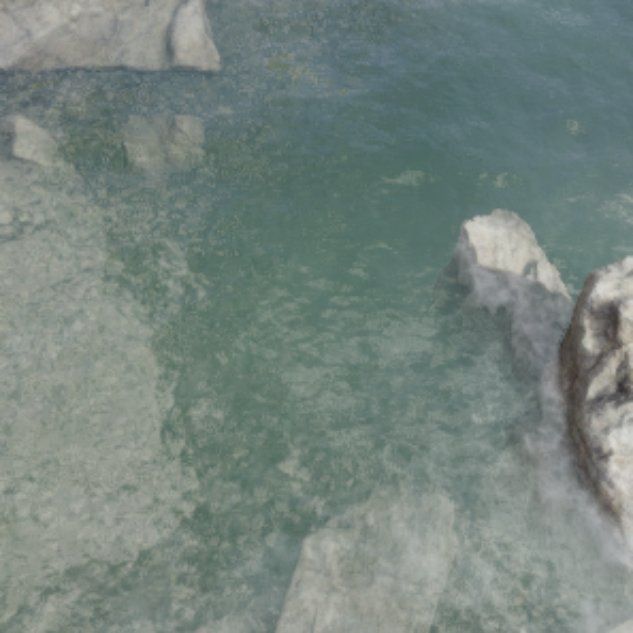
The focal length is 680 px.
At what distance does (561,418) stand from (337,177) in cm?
704

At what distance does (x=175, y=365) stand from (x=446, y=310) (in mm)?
4737

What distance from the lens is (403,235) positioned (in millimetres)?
13701

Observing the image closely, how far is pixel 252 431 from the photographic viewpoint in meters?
11.2

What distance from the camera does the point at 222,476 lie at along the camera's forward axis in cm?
1074

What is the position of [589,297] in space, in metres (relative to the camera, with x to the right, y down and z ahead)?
(3.70, -0.25, 8.94)

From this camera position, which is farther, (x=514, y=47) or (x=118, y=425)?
(x=514, y=47)

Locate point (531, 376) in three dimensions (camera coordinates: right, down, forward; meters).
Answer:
(3.57, 0.99, 10.85)

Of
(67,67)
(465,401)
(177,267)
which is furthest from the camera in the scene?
(67,67)

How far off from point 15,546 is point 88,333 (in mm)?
3653

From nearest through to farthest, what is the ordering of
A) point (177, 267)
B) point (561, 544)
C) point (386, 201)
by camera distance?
point (561, 544), point (177, 267), point (386, 201)

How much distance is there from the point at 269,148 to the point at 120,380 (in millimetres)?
5715

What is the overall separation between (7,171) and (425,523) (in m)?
9.67

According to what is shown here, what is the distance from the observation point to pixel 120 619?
30.8 ft

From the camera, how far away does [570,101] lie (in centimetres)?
1614

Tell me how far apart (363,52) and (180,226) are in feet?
20.0

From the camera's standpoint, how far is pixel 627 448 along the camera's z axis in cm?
833

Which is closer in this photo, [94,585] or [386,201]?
[94,585]

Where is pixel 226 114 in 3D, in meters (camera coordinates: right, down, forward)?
(-1.61, -3.83, 14.97)

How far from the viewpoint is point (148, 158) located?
14.0 meters

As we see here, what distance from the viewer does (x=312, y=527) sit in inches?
393

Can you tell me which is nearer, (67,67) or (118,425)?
(118,425)

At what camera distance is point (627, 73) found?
55.2 ft
